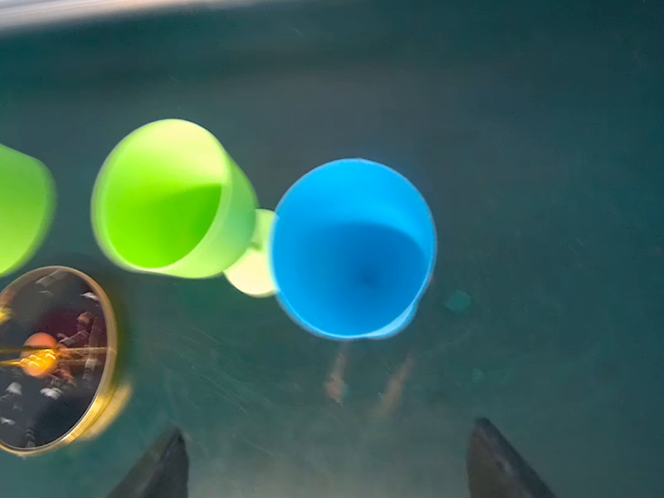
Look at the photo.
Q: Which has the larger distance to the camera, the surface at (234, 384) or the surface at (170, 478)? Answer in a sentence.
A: It would be the surface at (234, 384).
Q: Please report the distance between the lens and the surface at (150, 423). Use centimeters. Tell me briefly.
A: Somewhere near 37.4 cm.
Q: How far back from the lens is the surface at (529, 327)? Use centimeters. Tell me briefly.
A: About 33.4 cm.
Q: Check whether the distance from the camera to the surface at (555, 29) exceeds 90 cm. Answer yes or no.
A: no
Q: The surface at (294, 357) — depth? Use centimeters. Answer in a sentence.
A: Its depth is about 36.3 cm.
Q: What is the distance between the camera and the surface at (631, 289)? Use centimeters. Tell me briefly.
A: Depth: 32.6 cm.
